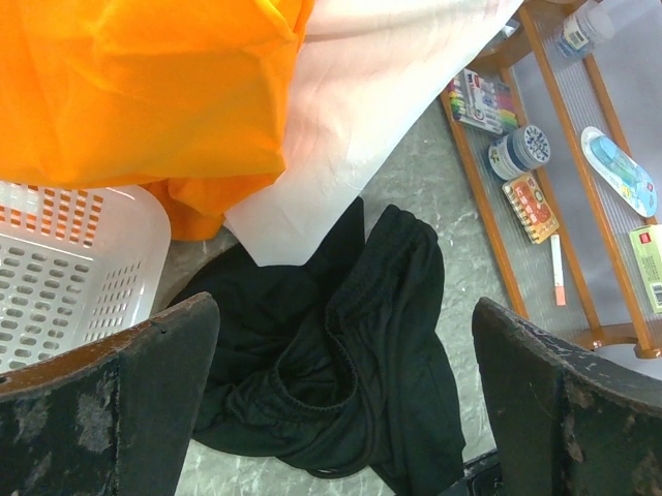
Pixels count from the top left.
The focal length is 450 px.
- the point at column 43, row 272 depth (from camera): 38 centimetres
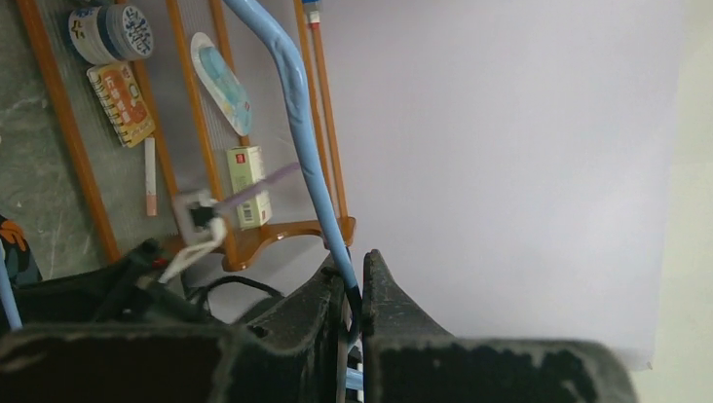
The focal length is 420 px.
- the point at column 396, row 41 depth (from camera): 68 centimetres
